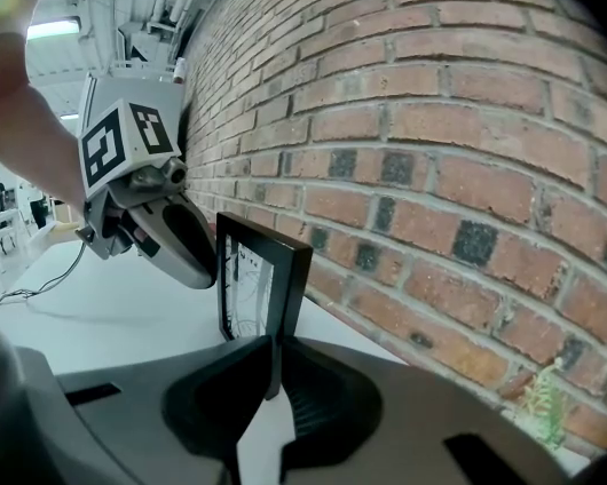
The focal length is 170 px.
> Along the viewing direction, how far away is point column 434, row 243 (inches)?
Around 6.7 in.
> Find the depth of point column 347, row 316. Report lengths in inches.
Around 9.9 in.
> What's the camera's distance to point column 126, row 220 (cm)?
Around 10.7 cm.
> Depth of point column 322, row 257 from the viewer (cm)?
Around 27.6 cm.
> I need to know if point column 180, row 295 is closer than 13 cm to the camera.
No.
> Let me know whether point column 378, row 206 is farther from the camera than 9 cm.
Yes.
